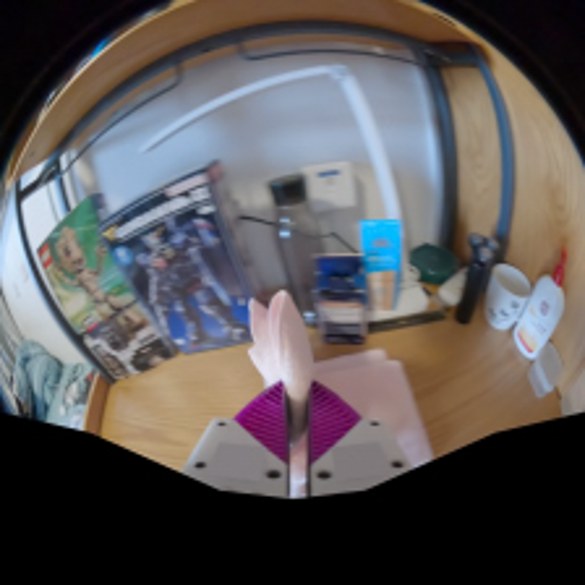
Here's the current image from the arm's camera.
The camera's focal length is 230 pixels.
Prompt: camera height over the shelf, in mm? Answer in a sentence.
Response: It's 310 millimeters up.

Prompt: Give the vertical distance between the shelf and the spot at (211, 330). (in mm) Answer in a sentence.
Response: Its height is 58 millimeters.

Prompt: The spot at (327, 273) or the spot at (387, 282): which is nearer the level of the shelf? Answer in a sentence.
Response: The spot at (387, 282) is lower.

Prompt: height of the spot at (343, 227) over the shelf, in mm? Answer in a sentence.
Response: It's 105 millimeters up.

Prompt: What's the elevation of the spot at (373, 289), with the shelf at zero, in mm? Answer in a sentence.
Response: Its height is 71 millimeters.

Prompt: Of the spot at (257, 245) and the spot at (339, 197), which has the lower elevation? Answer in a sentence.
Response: The spot at (257, 245) is lower.

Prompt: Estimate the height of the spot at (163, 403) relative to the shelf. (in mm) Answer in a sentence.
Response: Its height is 0 millimeters.

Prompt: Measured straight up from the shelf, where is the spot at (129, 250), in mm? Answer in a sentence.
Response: Its height is 248 millimeters.

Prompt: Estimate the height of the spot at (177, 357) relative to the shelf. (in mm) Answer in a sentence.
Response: Its height is 0 millimeters.

